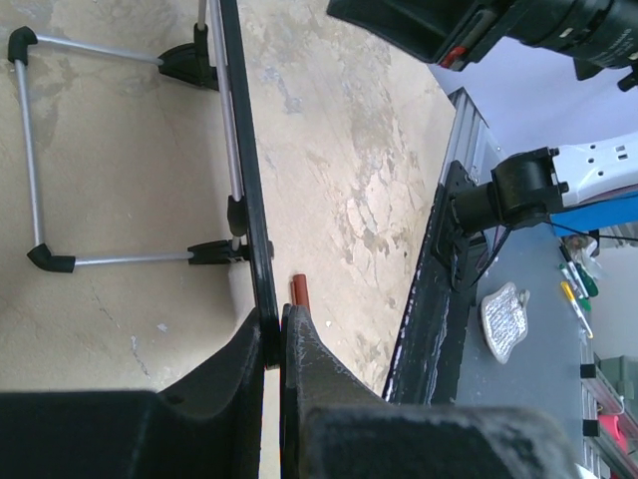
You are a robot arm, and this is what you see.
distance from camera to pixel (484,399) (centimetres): 55.5
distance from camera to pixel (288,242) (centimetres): 39.6
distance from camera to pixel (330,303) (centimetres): 41.4
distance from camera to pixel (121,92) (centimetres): 31.4
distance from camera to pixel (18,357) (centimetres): 22.8
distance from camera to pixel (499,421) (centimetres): 3.3
